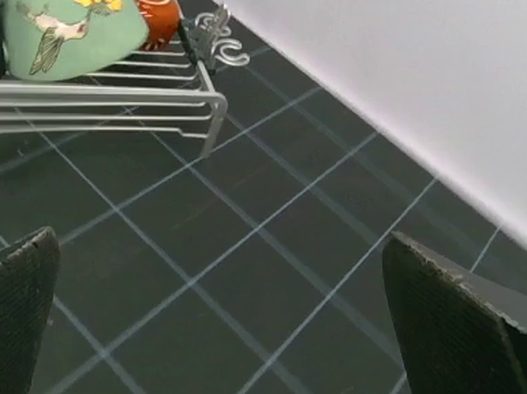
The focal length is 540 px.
Can you see a mint green cup? yes
Where in the image do you see the dish rack, and how far from the camera (in cm)? <63, 100>, 51.8 cm
